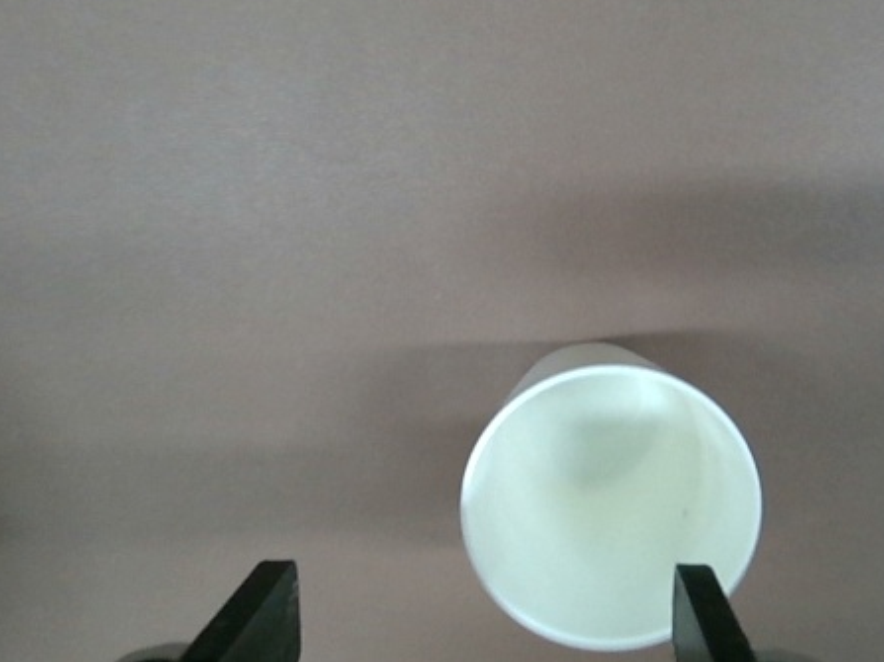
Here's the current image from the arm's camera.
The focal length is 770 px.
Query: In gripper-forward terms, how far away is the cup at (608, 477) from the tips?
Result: 11.2 centimetres
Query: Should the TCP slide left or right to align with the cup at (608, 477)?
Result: right
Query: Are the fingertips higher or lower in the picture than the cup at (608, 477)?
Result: lower
